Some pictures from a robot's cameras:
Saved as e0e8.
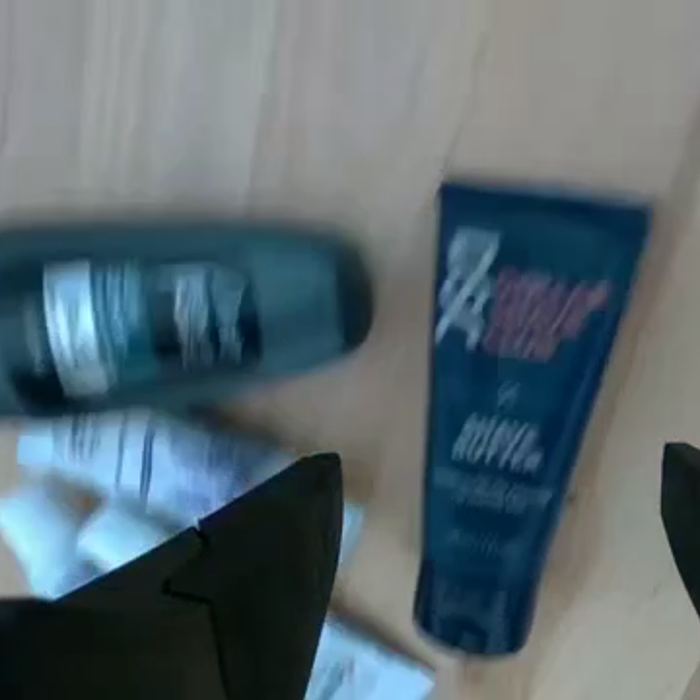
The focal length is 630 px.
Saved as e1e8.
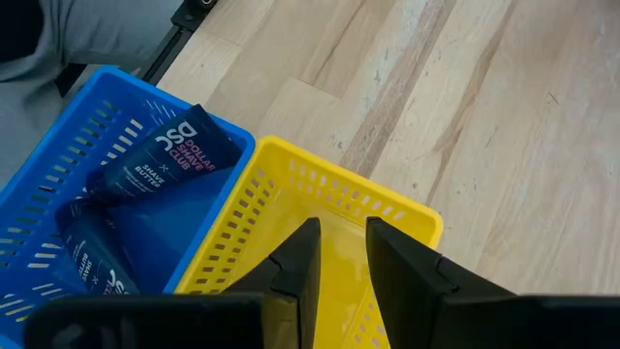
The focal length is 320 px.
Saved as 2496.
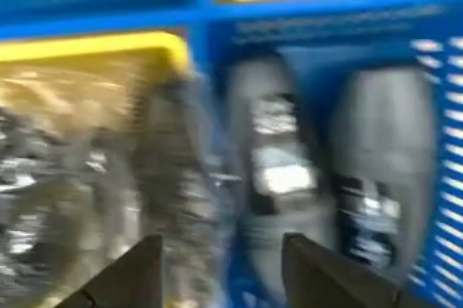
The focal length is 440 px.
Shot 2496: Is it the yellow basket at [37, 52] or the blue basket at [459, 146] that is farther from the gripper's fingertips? the blue basket
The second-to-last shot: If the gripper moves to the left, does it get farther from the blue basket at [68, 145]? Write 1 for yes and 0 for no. 0
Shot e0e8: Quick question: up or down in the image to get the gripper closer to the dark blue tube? up
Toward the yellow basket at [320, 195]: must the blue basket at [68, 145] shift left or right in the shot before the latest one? right
